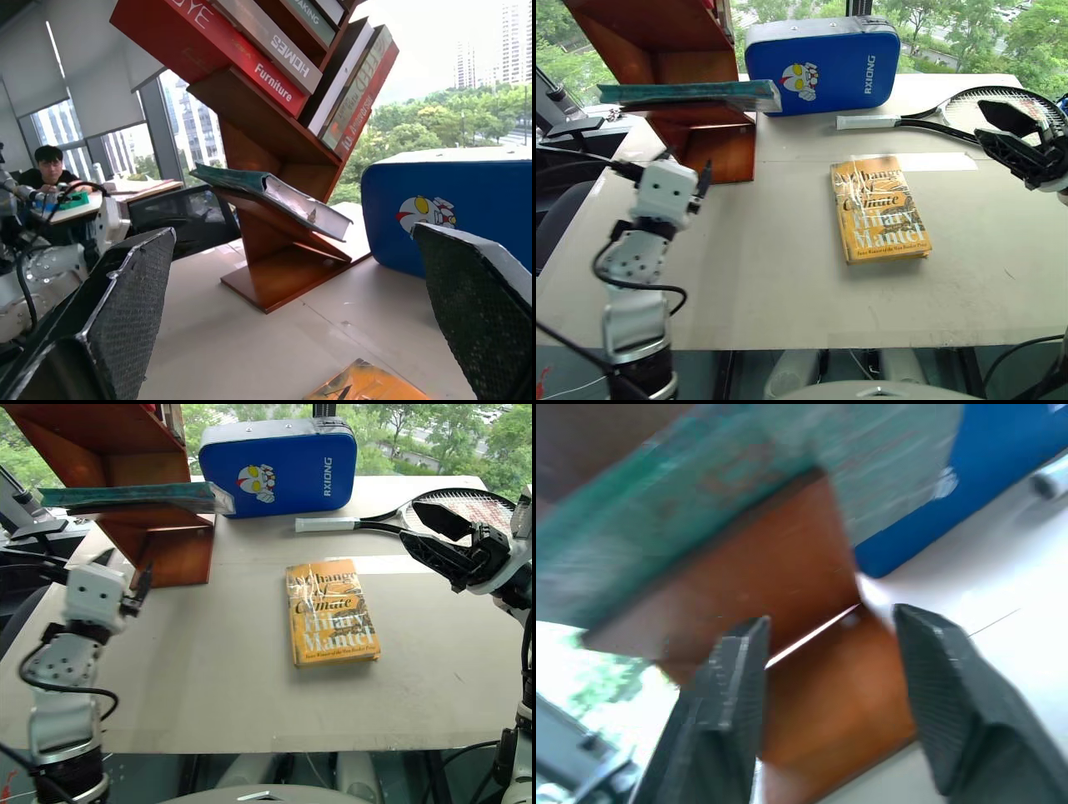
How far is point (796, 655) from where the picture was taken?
1.145 feet

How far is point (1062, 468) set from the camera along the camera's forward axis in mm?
246

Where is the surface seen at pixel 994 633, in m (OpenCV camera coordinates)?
(0.133, 0.019, 0.223)

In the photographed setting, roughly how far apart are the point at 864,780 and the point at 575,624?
0.584 feet

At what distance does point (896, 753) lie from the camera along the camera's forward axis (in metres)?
0.20

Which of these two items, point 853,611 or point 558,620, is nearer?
point 558,620

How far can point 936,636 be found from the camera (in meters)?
0.07

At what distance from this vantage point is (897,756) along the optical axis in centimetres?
19.6

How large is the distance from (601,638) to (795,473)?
118 mm

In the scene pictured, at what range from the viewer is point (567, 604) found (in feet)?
0.45

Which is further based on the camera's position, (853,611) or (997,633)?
(853,611)

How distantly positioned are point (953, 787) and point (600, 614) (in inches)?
6.15

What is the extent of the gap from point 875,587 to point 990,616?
14.5cm

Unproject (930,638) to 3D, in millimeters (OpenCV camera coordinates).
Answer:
(30, 8, 75)

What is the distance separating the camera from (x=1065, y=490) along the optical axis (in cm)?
24.9

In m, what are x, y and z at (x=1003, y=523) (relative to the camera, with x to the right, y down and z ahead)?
(0.203, -0.083, 0.326)

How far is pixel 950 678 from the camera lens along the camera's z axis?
2.60 inches

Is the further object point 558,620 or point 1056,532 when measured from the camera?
point 1056,532

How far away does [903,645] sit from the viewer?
9.7cm

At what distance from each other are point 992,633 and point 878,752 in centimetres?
11.2

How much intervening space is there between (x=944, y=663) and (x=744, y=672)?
4.2 centimetres

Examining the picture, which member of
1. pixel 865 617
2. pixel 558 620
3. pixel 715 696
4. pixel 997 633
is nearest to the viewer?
pixel 715 696

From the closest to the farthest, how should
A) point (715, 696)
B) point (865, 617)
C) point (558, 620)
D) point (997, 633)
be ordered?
point (715, 696) < point (558, 620) < point (997, 633) < point (865, 617)
